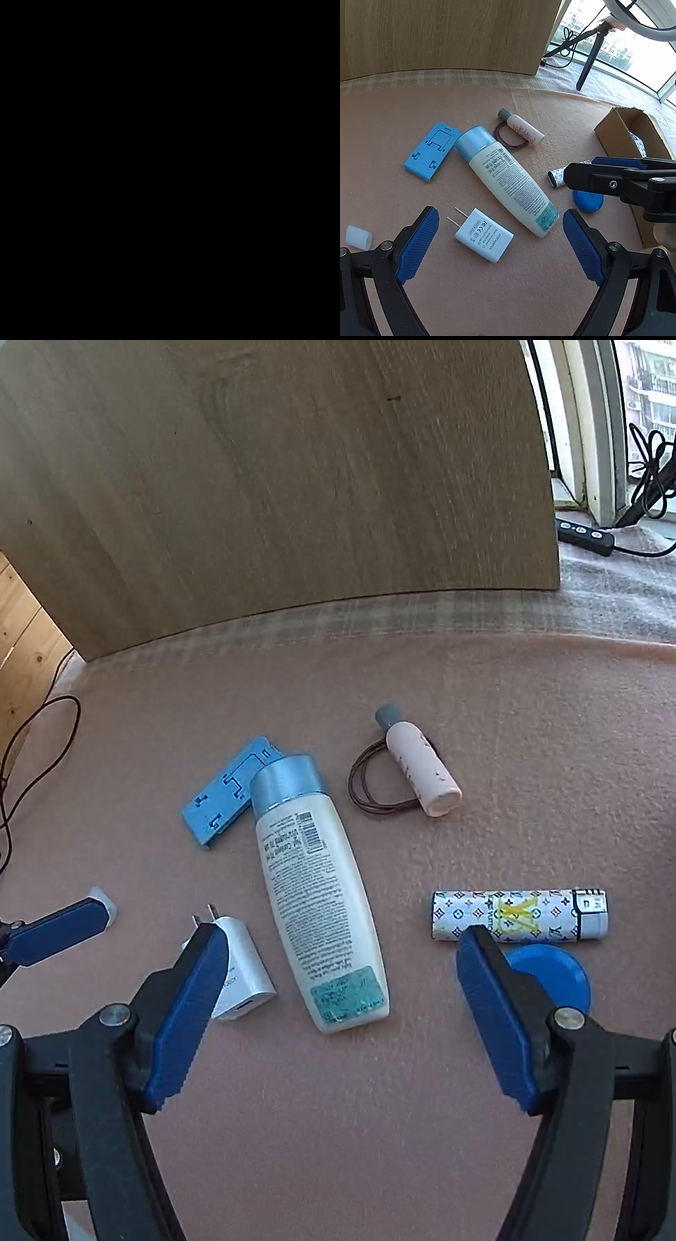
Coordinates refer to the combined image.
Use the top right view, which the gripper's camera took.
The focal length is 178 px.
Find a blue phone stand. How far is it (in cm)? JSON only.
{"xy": [432, 150], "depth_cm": 19.4}
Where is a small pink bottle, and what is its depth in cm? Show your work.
Pixel: (523, 131)
Edge pixels: (498, 110), (540, 142)
Apparent size = √((540 − 498)² + (142 − 110)²) = 53 px
Real size ≈ 7.3 cm
Distance from the camera = focal length × real size / apparent size = 178 × 7.3 / 53 = 24.5 cm
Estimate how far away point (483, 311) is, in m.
0.129
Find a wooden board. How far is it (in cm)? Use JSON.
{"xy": [419, 21], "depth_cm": 19.6}
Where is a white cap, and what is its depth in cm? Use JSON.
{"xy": [359, 237], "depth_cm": 12.1}
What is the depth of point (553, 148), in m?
0.251
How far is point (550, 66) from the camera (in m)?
0.387
